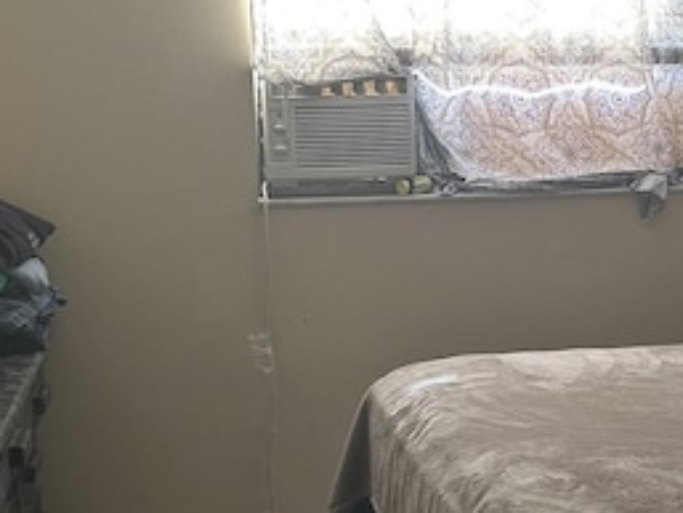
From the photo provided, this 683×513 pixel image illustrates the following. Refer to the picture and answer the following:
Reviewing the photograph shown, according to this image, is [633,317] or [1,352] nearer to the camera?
[1,352]

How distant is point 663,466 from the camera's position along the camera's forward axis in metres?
2.25

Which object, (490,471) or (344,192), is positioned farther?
(344,192)

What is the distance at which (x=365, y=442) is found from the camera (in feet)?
10.3

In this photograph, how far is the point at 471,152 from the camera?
370 cm

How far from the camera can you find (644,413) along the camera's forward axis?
263 centimetres

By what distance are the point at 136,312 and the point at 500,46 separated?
1.34m

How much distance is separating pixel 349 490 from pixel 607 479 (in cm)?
109

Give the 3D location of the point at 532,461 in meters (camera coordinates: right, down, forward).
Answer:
(0.37, 0.39, 2.31)

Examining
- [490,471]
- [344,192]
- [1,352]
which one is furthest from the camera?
[344,192]

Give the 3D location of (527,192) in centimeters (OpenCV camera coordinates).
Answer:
(58, -20, 376)

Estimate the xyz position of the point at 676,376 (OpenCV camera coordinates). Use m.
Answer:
(0.83, 0.30, 2.94)

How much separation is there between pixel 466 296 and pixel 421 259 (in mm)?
191

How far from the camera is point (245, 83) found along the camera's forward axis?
3.61 metres

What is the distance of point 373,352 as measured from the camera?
3.79 meters

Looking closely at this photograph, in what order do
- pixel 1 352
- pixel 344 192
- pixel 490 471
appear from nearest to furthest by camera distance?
pixel 490 471
pixel 1 352
pixel 344 192

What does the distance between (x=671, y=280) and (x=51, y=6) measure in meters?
2.07

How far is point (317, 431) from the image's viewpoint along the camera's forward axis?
3791 millimetres

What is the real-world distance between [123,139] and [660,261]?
1.72 metres

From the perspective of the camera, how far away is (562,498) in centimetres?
210

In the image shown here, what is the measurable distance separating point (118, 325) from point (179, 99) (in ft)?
2.24

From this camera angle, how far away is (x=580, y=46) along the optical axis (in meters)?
3.69
